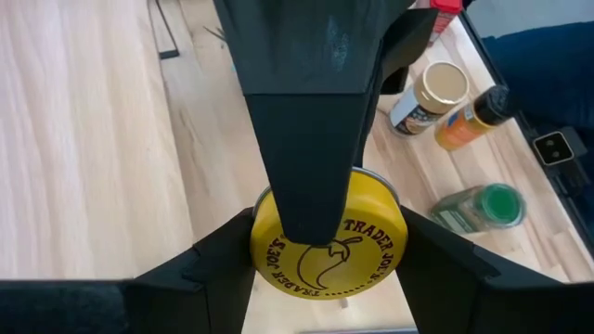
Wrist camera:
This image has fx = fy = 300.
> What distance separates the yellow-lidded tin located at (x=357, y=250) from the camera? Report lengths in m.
0.084 m
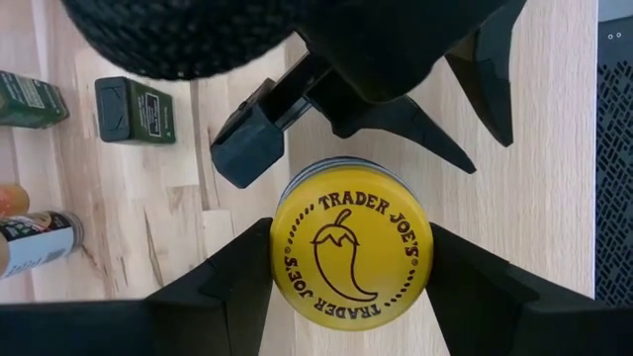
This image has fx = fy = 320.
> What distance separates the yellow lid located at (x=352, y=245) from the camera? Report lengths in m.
0.087 m
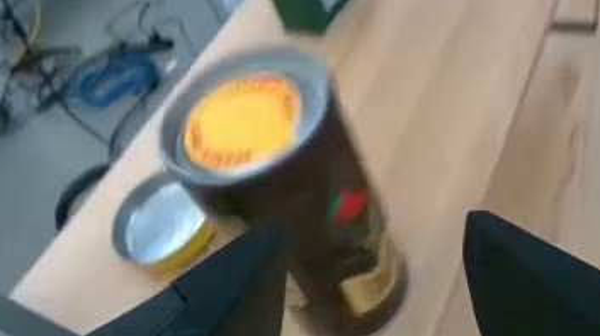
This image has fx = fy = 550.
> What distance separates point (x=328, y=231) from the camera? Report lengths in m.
0.151 m
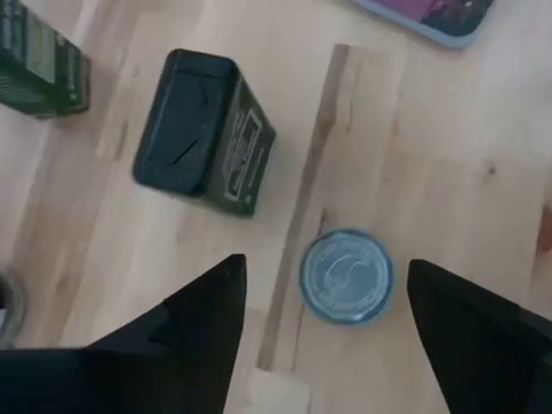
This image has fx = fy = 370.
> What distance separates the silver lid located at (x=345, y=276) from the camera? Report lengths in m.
0.194 m
